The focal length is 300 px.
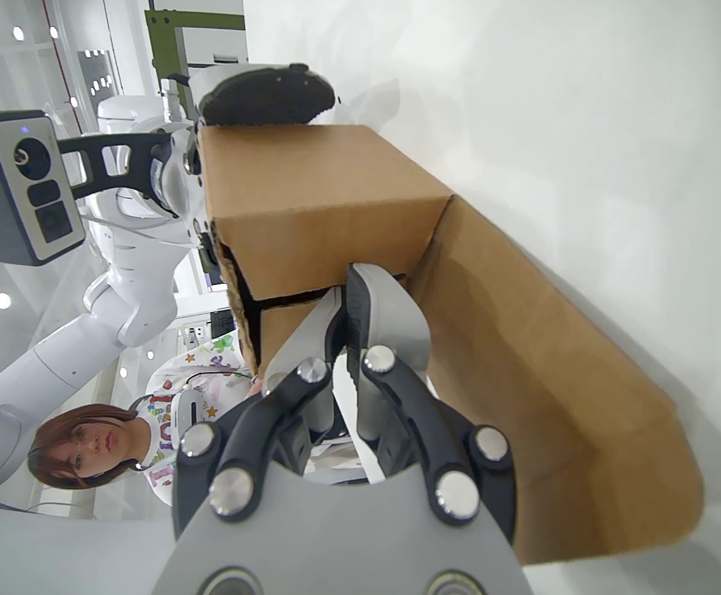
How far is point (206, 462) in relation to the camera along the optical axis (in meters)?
0.065

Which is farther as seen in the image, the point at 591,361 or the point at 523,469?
the point at 523,469

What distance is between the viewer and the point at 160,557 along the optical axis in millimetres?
324

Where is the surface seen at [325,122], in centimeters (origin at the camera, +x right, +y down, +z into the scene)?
(-2.4, -11.8, 19.2)

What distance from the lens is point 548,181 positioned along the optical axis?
6.7 centimetres

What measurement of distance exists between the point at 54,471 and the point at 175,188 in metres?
0.820

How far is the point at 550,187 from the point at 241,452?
9.2cm

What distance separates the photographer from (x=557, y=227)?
0.068 metres

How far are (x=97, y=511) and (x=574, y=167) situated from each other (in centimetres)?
460.4

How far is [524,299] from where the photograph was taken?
8.2 centimetres

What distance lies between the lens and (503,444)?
0.223ft

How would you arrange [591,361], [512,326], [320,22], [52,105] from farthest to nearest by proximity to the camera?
[52,105] > [320,22] > [512,326] > [591,361]

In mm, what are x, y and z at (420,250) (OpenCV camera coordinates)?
(24, -20, 122)

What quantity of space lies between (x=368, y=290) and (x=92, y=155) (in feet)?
0.647

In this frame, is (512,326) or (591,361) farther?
(512,326)

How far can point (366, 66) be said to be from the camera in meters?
0.130

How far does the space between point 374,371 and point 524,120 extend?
7.4 centimetres

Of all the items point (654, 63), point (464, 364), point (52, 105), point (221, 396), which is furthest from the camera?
point (52, 105)

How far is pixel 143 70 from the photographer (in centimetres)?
416.7

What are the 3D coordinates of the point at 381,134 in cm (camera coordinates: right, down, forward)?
(1.0, -7.7, 13.4)

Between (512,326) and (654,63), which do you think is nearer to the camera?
(654,63)

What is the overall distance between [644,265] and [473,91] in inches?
2.52

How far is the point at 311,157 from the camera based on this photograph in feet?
0.370
